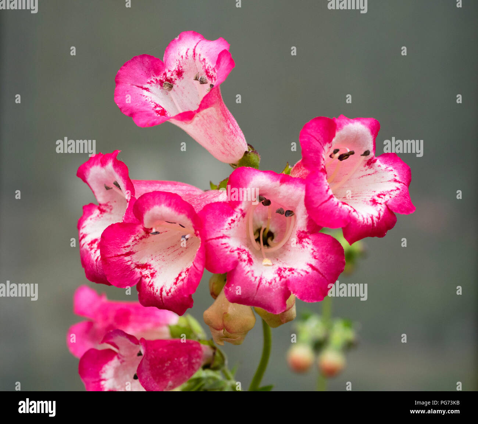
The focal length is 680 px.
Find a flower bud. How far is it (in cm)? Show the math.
Position in the image: (229, 320)
Endpoints: (208, 308), (247, 332)
Apparent size = sqrt((247 - 208)**2 + (332 - 308)**2) = 46 px
Actual size ~ 1.3 cm
Distance = focal length * actual size / apparent size = 680 * 1.3 / 46 = 19.2 cm
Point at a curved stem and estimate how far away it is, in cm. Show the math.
Position in the image: (263, 358)
Endpoints: (254, 390), (267, 324)
Apparent size = sqrt((267 - 254)**2 + (390 - 324)**2) = 67 px
Actual size ~ 2.1 cm
Distance = focal length * actual size / apparent size = 680 * 2.1 / 67 = 21.3 cm
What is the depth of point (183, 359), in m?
0.209
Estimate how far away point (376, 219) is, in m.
0.173
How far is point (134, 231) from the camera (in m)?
0.176
